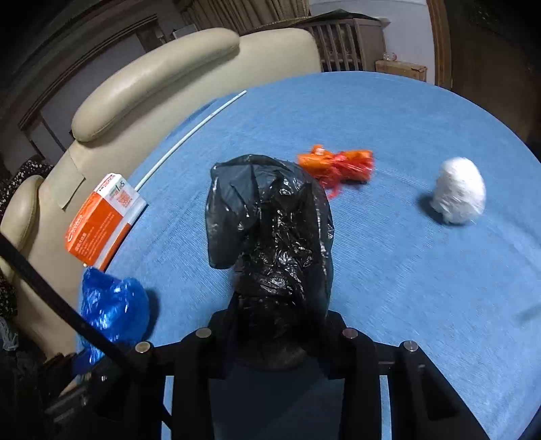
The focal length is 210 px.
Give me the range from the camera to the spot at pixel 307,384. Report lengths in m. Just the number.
0.094
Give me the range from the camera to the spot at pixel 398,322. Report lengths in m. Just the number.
0.096
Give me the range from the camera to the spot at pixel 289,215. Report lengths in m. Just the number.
0.092
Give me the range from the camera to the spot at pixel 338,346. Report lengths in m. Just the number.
0.071
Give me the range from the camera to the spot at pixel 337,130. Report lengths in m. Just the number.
0.216
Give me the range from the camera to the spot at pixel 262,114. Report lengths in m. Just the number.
0.306
